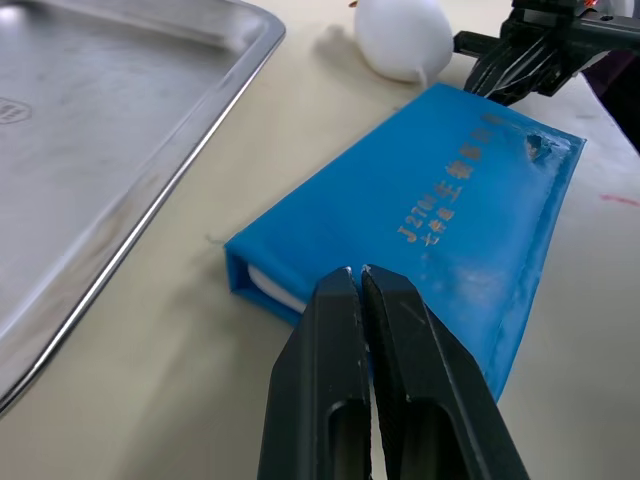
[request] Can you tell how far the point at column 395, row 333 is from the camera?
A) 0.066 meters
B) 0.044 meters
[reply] A
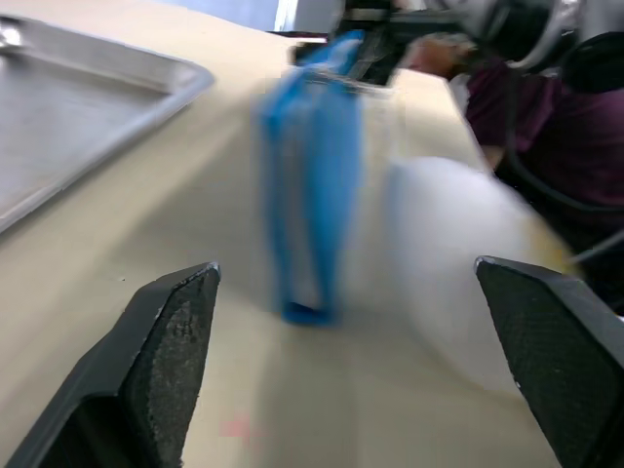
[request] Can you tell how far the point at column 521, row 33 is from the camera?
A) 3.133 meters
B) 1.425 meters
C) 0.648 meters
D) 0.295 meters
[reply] D
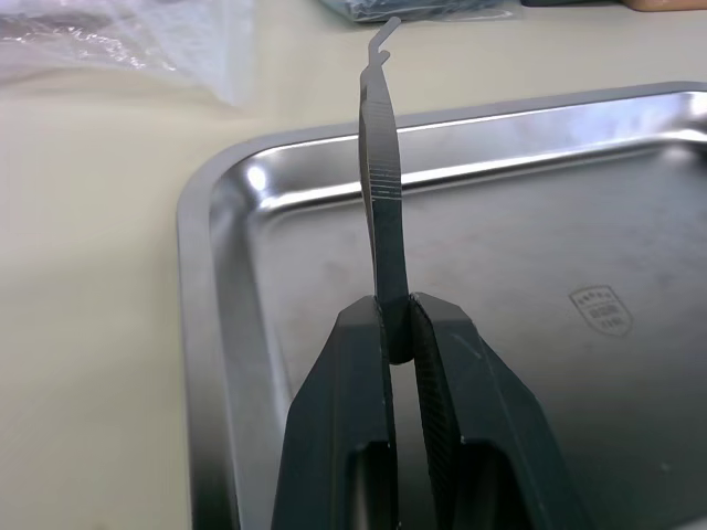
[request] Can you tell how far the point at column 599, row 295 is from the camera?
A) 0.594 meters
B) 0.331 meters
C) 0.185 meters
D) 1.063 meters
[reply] C
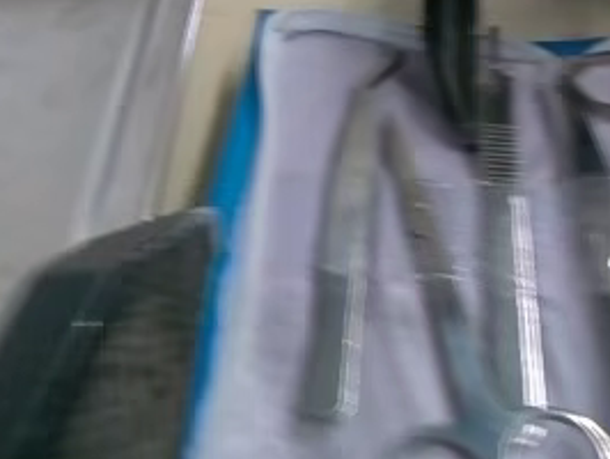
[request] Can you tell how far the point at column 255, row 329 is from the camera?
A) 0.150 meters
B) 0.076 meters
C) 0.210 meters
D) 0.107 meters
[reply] C
